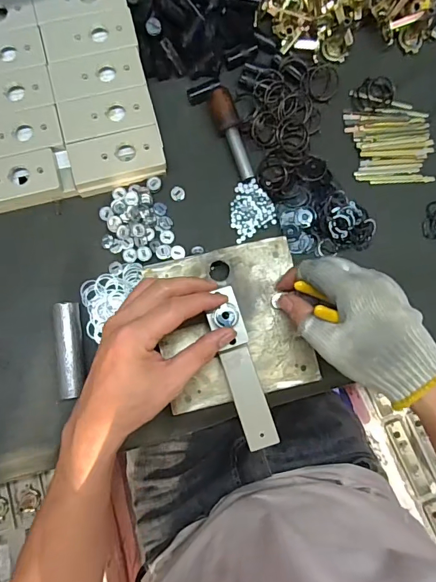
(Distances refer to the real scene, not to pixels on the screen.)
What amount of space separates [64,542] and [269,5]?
0.559 meters

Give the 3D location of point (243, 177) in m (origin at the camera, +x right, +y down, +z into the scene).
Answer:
(0.026, -0.116, 0.452)

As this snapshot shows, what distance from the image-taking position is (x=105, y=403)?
32.7 centimetres

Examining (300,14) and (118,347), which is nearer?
(118,347)

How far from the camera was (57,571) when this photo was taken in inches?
13.31

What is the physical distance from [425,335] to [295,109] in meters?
0.266

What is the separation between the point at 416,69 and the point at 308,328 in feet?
1.073

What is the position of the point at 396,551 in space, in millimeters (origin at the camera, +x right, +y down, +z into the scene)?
(178, 260, 407)

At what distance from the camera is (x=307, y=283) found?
0.379 meters

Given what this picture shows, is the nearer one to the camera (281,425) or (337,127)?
(337,127)

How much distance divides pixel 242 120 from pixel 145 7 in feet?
0.494

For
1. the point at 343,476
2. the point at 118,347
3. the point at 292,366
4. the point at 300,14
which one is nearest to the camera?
the point at 118,347

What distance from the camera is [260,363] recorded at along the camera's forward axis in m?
0.411

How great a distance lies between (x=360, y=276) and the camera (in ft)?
1.143

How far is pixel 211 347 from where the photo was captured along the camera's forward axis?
0.348 meters

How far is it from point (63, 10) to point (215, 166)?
21.9cm

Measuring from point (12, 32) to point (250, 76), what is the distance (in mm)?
247

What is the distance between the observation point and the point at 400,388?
13.13 inches

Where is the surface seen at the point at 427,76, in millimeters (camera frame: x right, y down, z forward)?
(228, -230, 483)

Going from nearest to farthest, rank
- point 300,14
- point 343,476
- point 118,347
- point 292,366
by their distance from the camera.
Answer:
point 118,347 → point 292,366 → point 300,14 → point 343,476

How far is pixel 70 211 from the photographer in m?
0.446

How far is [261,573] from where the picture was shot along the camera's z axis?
1.152 ft

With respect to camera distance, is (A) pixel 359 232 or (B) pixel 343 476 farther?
(B) pixel 343 476
